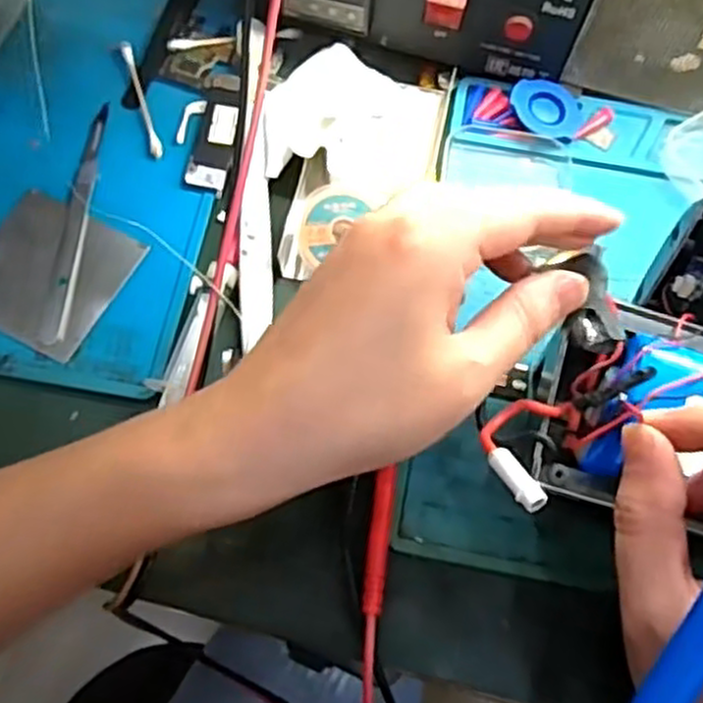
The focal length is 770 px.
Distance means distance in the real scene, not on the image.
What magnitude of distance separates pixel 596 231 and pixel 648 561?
111 millimetres

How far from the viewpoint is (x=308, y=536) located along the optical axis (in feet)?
1.014

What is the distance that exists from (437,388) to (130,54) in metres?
0.265

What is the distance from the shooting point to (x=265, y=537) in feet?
1.010

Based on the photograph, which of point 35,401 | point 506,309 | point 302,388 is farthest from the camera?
point 35,401

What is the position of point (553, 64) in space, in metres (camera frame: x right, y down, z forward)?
(0.101, -0.144, 0.384)

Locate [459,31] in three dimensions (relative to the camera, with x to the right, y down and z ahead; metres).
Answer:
(0.053, -0.158, 0.379)

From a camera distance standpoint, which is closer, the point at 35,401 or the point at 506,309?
the point at 506,309

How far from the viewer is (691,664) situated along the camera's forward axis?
0.218 m

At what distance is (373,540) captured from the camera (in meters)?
0.304

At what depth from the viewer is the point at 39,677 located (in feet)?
3.149

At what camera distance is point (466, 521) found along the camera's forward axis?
12.55 inches

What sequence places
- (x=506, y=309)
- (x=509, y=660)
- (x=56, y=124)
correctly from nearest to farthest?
(x=506, y=309) → (x=509, y=660) → (x=56, y=124)

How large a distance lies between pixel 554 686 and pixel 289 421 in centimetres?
15.8

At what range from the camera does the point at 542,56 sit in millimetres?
381

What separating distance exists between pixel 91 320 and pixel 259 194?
9.6 cm

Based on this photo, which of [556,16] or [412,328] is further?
[556,16]

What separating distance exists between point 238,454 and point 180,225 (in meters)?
0.165

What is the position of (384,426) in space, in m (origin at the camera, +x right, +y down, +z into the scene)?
(0.010, 0.024, 0.241)

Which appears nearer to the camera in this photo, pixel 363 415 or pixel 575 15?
pixel 363 415

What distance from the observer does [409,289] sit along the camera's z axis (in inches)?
9.00

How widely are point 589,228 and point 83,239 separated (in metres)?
0.227

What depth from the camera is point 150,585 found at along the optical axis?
30.3 cm
